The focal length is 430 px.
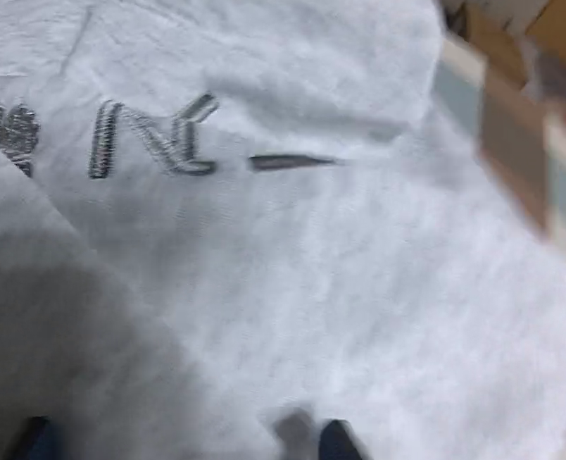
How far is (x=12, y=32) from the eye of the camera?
129 millimetres

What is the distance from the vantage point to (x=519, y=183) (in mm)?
213

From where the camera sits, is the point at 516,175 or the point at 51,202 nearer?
the point at 51,202

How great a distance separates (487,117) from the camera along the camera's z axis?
0.227 metres

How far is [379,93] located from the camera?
14.2cm

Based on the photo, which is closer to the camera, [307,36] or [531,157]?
[307,36]

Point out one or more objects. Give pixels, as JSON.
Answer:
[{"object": "hoodie", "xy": [246, 279]}]

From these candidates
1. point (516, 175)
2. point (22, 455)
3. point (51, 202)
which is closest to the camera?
point (22, 455)

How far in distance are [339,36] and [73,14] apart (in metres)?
0.093

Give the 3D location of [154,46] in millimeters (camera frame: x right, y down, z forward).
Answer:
(-36, -57, 119)

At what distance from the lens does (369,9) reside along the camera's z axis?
0.140 metres

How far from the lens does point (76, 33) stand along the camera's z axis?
130 mm

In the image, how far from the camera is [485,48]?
0.829 meters

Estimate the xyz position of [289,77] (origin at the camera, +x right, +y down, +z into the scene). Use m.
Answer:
(0.004, -0.049, 0.133)

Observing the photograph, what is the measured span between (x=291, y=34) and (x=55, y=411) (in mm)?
134

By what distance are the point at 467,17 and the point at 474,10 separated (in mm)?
67

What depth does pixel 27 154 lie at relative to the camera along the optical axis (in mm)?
121

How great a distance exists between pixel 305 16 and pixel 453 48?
0.547ft
